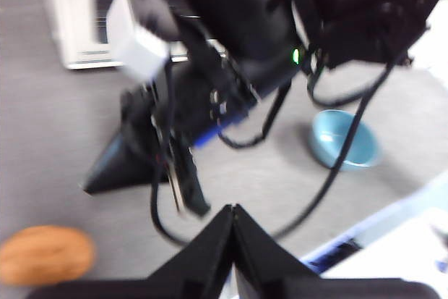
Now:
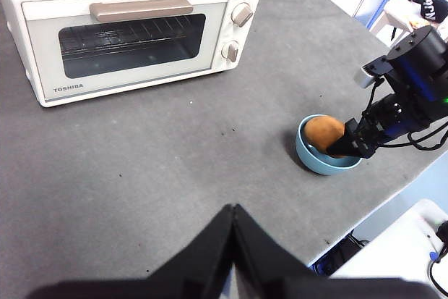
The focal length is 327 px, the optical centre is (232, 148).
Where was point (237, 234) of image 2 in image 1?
on the gripper
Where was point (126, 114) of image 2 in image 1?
hidden
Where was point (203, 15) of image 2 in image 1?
out of view
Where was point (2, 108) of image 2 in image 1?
[29, 66]
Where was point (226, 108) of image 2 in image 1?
hidden
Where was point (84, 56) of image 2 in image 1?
hidden
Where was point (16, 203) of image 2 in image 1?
[34, 156]
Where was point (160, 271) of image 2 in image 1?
on the gripper
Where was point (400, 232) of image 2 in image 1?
[405, 236]
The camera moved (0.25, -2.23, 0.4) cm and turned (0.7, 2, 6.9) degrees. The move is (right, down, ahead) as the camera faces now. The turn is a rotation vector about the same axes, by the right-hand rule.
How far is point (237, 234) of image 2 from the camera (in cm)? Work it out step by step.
Same point in image 1: it moves with the camera, so can't triangulate
Depth ≈ 10.5 cm
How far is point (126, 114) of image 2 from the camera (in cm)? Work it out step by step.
Same point in image 1: hidden, so can't triangulate
Depth ≈ 55.4 cm
